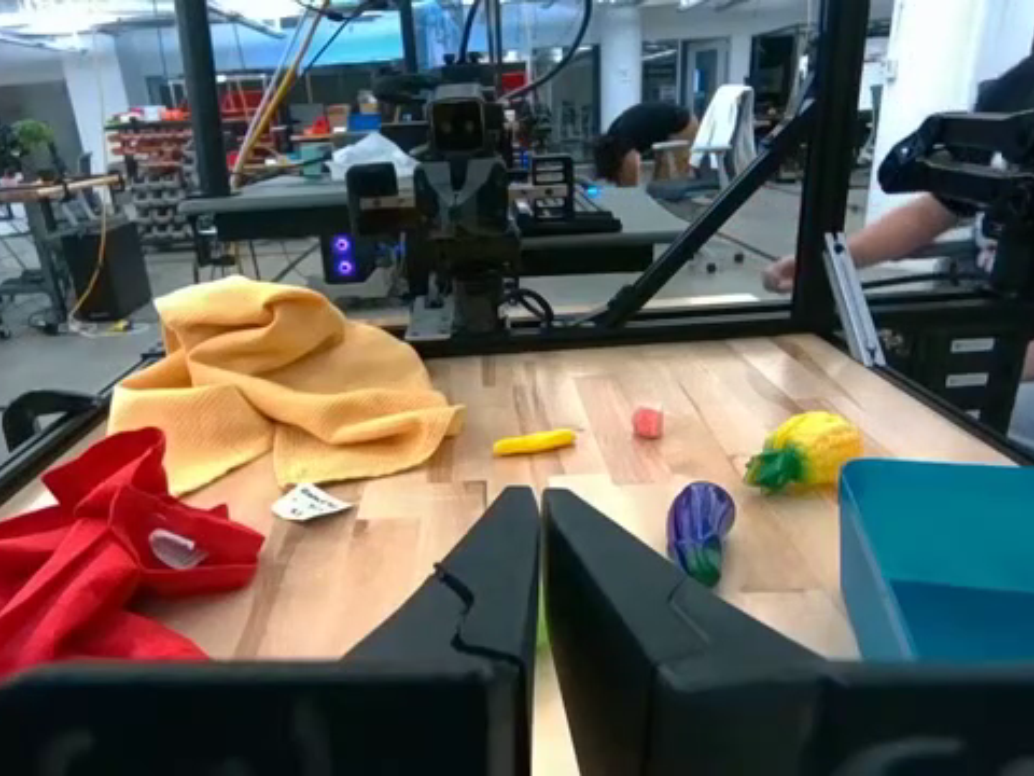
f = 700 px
[request] How wide is the yellow toy pineapple, for grasping purposes? A rough figure will do.
[reply] Roughly 2 in
[request] Before I go further, how long is the yellow toy pineapple? A rough figure will do.
[reply] Roughly 3 in
[request] For this photo, is the yellow toy pineapple or the yellow corn at <518, 445> closer to the camera?
[reply] The yellow toy pineapple
